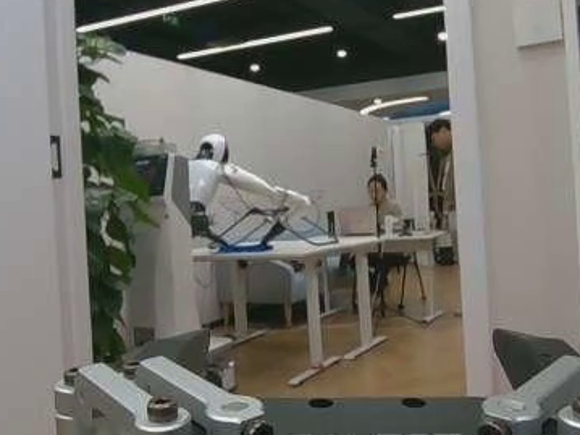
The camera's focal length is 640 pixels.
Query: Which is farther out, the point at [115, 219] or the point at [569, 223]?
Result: the point at [115, 219]
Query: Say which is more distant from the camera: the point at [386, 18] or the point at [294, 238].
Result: the point at [386, 18]
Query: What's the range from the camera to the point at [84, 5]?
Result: roughly 26 ft
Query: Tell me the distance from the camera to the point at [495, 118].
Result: roughly 4 ft
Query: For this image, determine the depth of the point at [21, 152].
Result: roughly 6 ft
